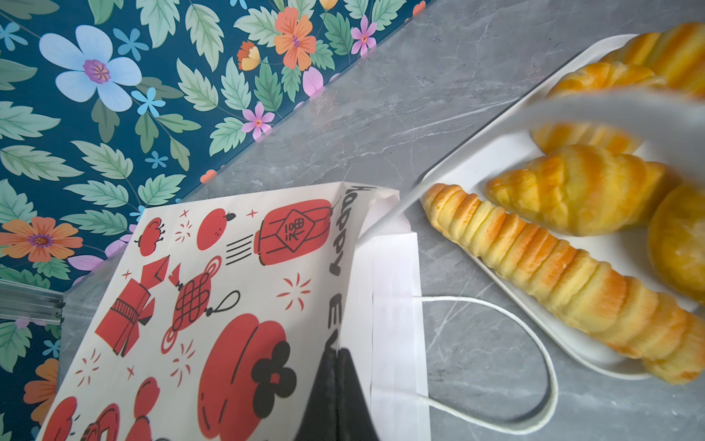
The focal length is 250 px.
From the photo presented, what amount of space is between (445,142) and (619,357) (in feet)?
0.784

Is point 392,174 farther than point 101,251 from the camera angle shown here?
No

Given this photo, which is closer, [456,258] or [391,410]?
[391,410]

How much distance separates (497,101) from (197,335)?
1.288 feet

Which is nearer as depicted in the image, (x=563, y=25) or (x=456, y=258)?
(x=456, y=258)

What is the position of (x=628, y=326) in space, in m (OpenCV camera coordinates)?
(0.189, 0.062, 0.160)

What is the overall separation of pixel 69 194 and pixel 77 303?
0.166 meters

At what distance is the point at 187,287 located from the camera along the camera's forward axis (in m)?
0.187

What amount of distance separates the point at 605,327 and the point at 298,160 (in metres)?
0.360

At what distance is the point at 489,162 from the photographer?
0.902 ft

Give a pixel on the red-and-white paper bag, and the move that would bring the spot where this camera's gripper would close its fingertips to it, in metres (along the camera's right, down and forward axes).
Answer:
[228, 305], offset (-0.068, -0.003, 0.061)

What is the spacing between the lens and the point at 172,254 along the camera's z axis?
213mm

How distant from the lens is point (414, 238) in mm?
263

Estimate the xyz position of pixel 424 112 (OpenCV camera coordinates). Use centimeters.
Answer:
(12.0, -14.5, 34.2)

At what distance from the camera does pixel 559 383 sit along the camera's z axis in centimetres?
18.5

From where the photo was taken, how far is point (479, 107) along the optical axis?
0.317 m

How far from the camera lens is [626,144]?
214 mm

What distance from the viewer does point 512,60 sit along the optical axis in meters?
0.333
